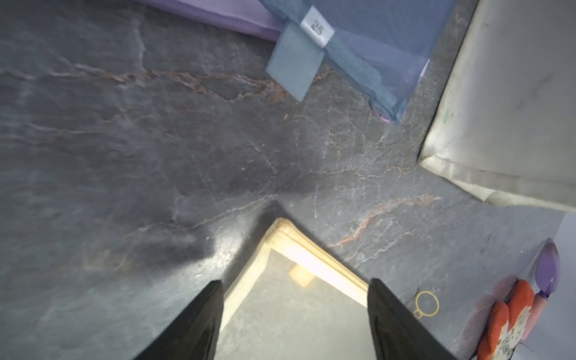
Q: Sideways adjustment for the canvas bag at <514, 93>? I need it in millimetres. Count right as positive.
A: +147
Q: How far away along the pointing direction is the canvas bag at <514, 93> from the gripper fingertips? I need it in millimetres.
A: 79
